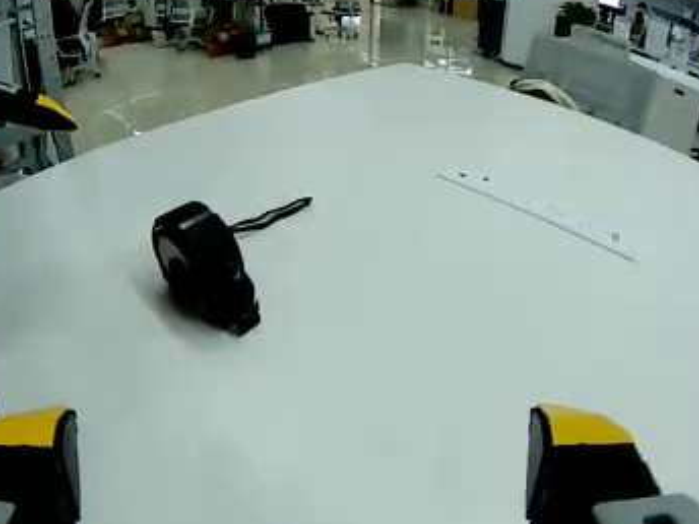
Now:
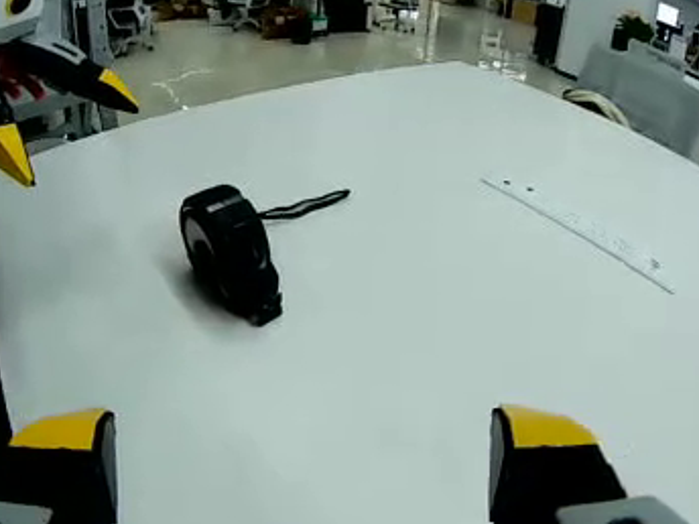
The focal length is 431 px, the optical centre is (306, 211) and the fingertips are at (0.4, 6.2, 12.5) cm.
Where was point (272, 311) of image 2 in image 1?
[251, 319]
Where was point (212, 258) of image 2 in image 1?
[188, 274]
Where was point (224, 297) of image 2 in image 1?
[202, 310]
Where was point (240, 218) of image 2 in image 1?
[212, 232]
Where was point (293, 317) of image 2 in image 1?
[271, 325]
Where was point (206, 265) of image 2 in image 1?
[182, 280]
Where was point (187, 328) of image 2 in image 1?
[168, 342]
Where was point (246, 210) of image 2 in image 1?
[217, 224]
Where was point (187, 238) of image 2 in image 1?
[161, 256]
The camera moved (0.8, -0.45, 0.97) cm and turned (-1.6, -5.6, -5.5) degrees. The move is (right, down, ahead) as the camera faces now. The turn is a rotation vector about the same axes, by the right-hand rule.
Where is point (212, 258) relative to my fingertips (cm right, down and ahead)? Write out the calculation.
Match in image 1: (188, 274)
Lens distortion: too large to triangulate
Depth ~ 31.8 cm
Right of the camera ~ -7.1 cm
Down from the camera ~ 3.6 cm
From the fingertips = (right, down, depth) - fingertips = (-7.1, 3.6, 31.8) - (0.4, 6.2, 12.5) = (-7.5, -2.6, 19.3) cm
Would closing now pinch that exact spot? no
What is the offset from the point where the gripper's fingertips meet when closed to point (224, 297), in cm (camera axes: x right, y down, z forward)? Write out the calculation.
Match in image 1: (202, 310)
Lens distortion: too large to triangulate
Depth ~ 32.9 cm
Right of the camera ~ -6.4 cm
Down from the camera ~ 6.7 cm
From the fingertips = (right, down, depth) - fingertips = (-6.4, 6.7, 32.9) - (0.4, 6.2, 12.5) = (-6.8, 0.5, 20.4) cm
Would closing now pinch that exact spot? no
